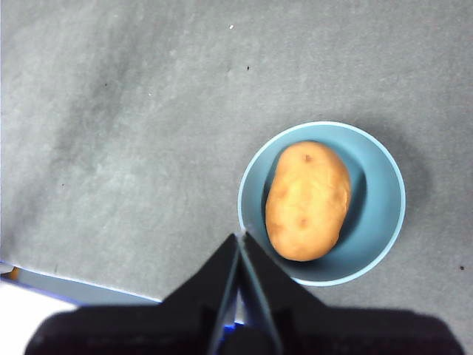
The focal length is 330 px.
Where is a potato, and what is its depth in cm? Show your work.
Position in the image: (307, 201)
Opposite edges: (291, 258), (324, 146)
Size in the image = √((324 − 291)² + (258 − 146)²) = 117 px
True size ≈ 8.8 cm
Distance from the camera = focal length × true size ÷ size in the image = 330 × 8.8 ÷ 117 = 24.8 cm
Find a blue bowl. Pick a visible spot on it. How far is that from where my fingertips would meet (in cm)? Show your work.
Where the fingertips would meet: at (242, 240), depth ≈ 13.4 cm
Blue bowl: at (375, 216), depth ≈ 25.2 cm
Ahead = object depth − fingertip depth = 25.2 − 13.4 = 11.8 cm
Right of the fingertips ≈ 10.0 cm
Down from the fingertips ≈ 0.4 cm
Distance = √(ahead² + right² + down²) = √(11.8² + 10.0² + 0.4²) = 15.5 cm
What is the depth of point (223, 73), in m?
0.38
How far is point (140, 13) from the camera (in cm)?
46.7
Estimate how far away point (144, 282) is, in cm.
35.0
